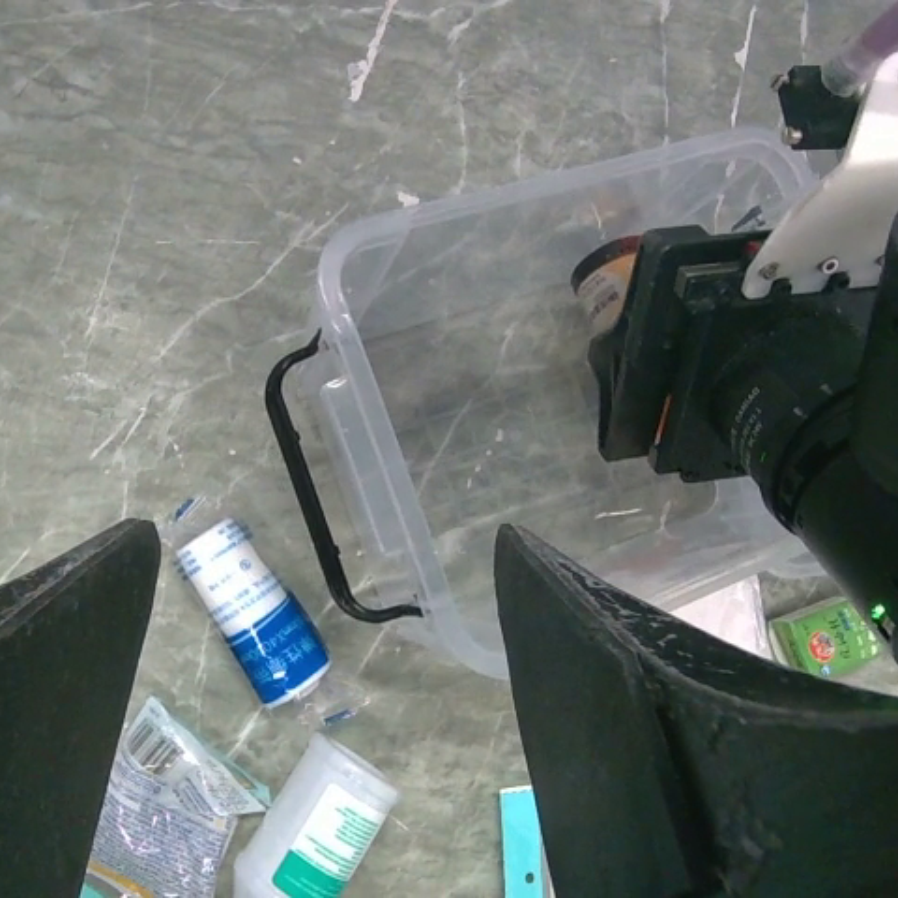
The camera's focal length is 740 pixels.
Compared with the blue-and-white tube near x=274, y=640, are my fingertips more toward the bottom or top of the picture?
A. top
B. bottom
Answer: A
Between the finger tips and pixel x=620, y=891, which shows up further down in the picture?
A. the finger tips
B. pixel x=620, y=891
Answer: B
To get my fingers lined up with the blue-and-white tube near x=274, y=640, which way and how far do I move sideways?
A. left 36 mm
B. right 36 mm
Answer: A
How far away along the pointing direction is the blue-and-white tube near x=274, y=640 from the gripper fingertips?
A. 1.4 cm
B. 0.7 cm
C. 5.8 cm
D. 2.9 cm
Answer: C
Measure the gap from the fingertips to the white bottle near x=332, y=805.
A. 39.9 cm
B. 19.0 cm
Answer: B
